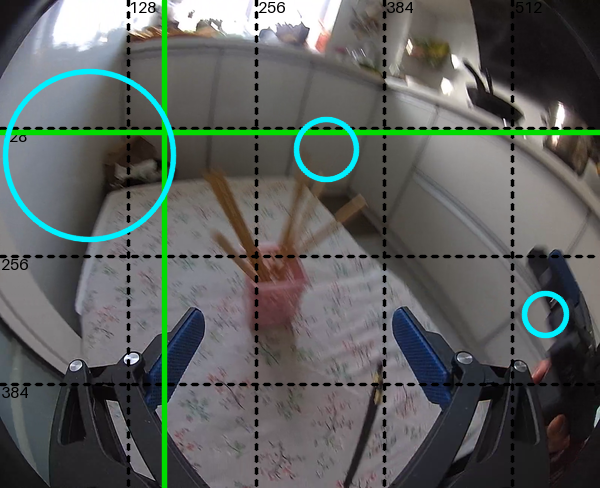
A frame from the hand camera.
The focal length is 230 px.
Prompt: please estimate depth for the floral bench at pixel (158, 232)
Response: 41.6 cm

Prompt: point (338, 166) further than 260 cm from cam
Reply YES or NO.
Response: NO

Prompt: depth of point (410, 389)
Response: 28.6 cm

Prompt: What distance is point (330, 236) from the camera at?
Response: 54.8 cm

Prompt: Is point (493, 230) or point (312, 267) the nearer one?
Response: Point (312, 267)

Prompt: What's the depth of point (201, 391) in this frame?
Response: 23.4 cm

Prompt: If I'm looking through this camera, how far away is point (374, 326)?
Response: 37.4 cm

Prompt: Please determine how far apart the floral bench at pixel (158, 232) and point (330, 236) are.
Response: 39.0 cm

